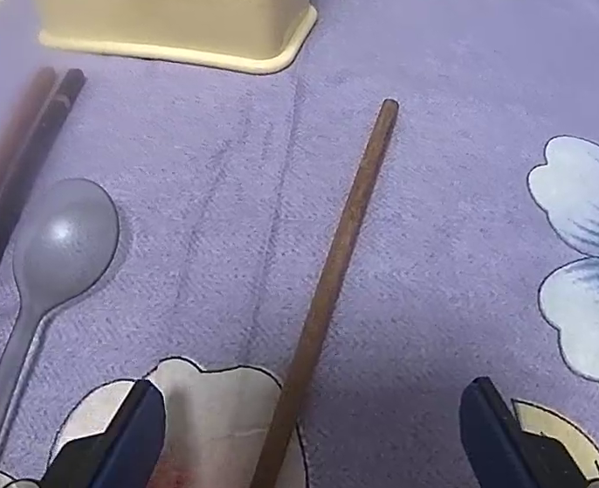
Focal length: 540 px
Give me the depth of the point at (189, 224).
The point at (189, 224) sits about 166mm away.
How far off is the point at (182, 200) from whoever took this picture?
Depth: 172mm.
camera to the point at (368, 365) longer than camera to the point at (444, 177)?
No.
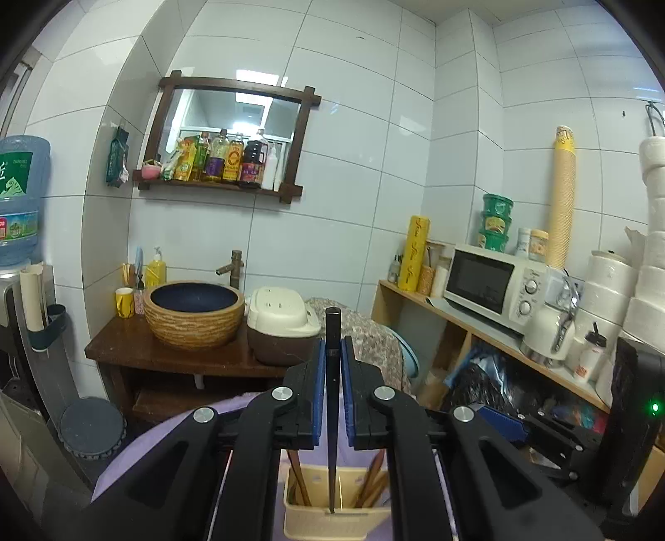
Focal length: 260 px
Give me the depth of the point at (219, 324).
The point at (219, 324) sits about 726mm away.
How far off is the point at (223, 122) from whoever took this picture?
Depth: 899mm.
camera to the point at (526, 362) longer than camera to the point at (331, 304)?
No.
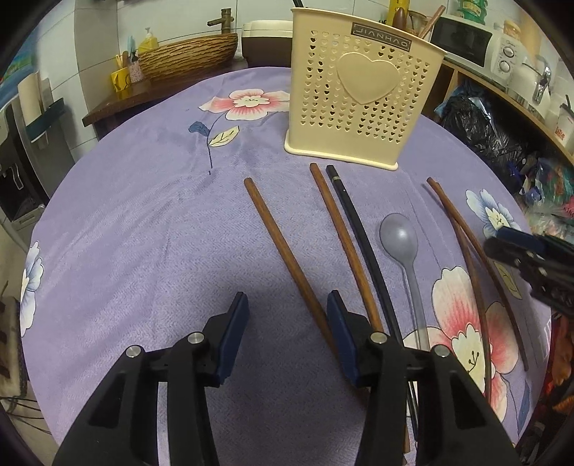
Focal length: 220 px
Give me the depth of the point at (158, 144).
The point at (158, 144) sits about 225mm away.
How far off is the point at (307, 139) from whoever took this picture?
Depth: 209mm.
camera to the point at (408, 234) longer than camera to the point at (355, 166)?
No.
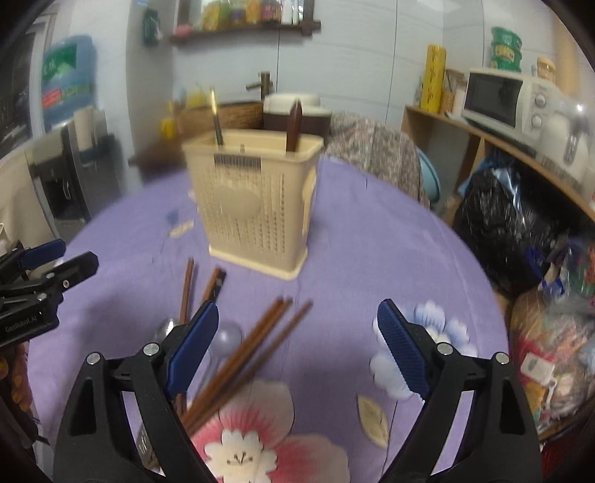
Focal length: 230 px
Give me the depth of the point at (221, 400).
The point at (221, 400) sits about 157mm away.
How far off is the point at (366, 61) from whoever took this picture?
Depth: 861mm.
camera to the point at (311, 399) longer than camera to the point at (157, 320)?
No.
